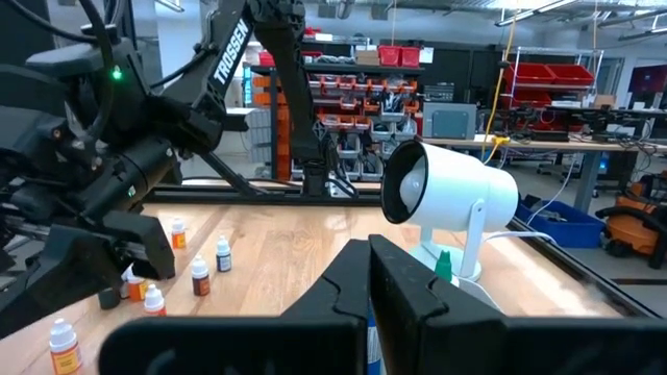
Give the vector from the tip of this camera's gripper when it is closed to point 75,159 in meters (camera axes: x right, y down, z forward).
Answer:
(-0.201, -0.040, 0.136)

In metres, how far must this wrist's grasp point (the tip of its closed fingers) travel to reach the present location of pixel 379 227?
0.53

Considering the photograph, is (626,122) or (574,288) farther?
(626,122)

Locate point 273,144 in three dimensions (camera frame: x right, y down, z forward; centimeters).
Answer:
(-48.5, -35.2, 264.3)

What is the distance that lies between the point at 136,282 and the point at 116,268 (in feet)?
0.53

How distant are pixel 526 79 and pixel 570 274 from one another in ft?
12.14

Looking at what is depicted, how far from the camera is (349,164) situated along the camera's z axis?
93.32 inches

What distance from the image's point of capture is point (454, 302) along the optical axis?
2.49 inches

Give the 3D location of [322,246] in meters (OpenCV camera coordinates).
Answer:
(-0.021, 0.092, 0.546)

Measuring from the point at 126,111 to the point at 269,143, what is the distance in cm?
247.9

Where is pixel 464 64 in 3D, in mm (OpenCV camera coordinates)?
(1707, -1660, 4448)

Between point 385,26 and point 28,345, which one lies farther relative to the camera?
point 385,26

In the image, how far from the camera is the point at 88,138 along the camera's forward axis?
0.25 metres

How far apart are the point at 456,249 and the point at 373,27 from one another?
4656 millimetres

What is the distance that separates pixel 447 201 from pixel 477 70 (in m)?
4.71

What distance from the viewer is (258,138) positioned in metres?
2.78

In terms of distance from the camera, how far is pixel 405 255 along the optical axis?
8.8 cm

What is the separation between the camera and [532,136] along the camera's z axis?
2.48 metres

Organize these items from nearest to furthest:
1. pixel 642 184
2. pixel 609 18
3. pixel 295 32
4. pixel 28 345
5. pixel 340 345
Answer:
pixel 340 345
pixel 28 345
pixel 295 32
pixel 642 184
pixel 609 18

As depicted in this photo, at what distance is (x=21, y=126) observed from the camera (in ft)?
0.73

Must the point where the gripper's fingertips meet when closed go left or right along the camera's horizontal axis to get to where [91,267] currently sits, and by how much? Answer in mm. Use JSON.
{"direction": "left", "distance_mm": 180}

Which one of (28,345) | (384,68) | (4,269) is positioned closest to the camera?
(4,269)

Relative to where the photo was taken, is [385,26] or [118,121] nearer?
[118,121]

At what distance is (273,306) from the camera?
0.39m

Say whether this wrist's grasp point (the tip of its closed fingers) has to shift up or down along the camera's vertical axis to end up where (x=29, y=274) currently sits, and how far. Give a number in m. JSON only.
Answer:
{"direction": "down", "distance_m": 0.036}

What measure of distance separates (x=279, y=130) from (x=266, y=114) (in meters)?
0.20

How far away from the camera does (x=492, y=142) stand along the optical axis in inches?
88.41
